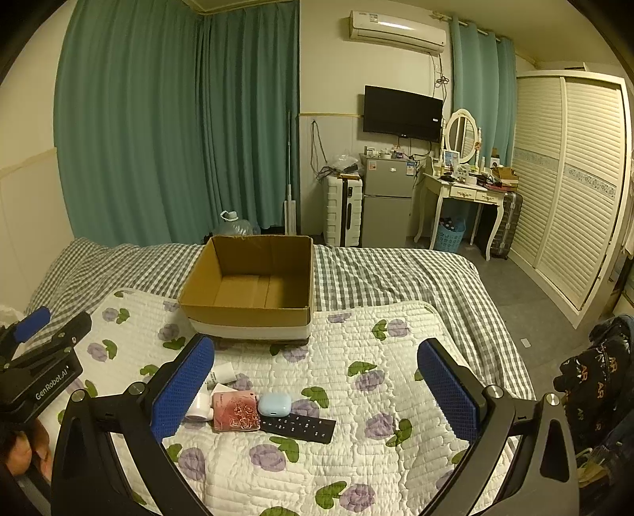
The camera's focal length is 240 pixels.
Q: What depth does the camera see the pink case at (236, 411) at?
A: Approx. 0.30 metres
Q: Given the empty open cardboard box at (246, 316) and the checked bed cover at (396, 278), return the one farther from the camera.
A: The checked bed cover
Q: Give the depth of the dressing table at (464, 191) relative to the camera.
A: Approx. 1.66 metres
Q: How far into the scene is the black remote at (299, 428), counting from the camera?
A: Approx. 0.29 metres
